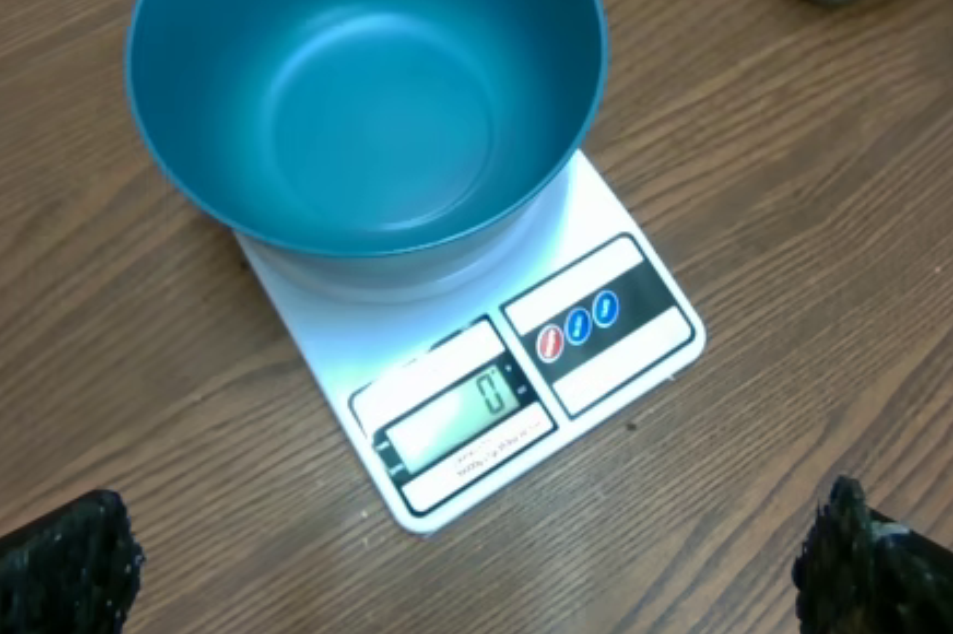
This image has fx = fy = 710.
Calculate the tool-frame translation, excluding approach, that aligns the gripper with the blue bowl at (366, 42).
Shift 5.2 cm left and 2.9 cm up.
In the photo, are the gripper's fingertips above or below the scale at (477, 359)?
In the photo, the gripper's fingertips are below the scale at (477, 359).
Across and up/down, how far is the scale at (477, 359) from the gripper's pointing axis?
Move 0.2 cm left and 8.6 cm down.
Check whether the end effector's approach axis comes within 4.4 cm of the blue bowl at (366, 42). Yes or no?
No
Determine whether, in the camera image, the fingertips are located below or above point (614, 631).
The fingertips appear above point (614, 631) in the camera image.
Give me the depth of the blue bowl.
Depth: 31.8 cm.
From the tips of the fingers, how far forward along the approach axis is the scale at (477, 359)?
Around 17.9 cm forward.
